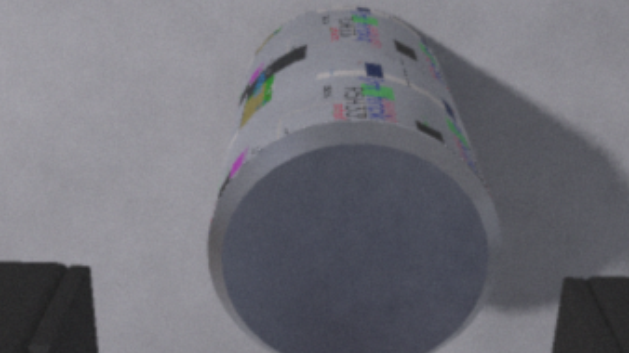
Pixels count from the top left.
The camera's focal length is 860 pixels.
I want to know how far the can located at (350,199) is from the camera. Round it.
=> 20 centimeters
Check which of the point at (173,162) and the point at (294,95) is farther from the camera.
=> the point at (173,162)
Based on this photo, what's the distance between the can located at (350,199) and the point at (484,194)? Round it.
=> 3 centimeters
